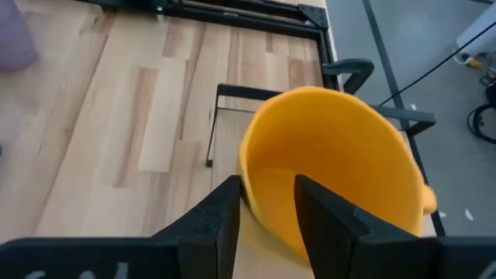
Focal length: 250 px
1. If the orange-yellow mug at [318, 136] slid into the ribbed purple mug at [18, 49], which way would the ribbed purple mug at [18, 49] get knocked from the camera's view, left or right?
left
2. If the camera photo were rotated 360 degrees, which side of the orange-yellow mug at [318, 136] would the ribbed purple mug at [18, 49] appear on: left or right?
left
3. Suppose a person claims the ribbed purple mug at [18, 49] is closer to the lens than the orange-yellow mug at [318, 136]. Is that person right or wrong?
wrong
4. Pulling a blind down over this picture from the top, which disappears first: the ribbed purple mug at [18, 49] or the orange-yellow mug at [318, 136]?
the ribbed purple mug
